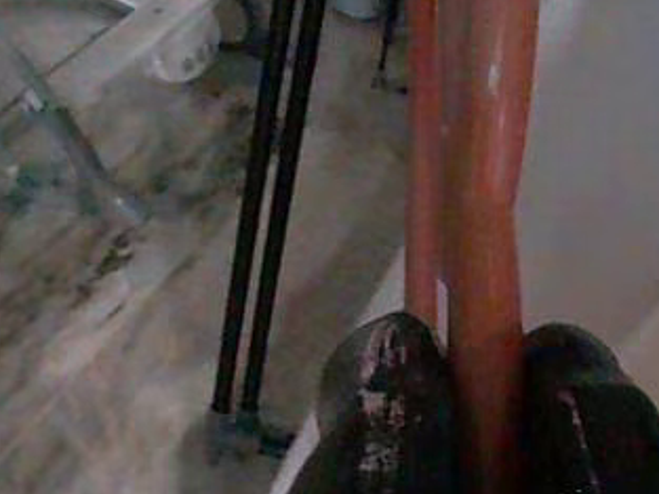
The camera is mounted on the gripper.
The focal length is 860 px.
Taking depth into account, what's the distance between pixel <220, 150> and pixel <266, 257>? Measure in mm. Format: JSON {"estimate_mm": 450}
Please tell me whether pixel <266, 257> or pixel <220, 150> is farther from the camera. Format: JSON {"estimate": "pixel <220, 150>"}
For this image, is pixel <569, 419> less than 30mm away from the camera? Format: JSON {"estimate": false}
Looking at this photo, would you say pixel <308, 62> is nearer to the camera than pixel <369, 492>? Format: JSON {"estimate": false}
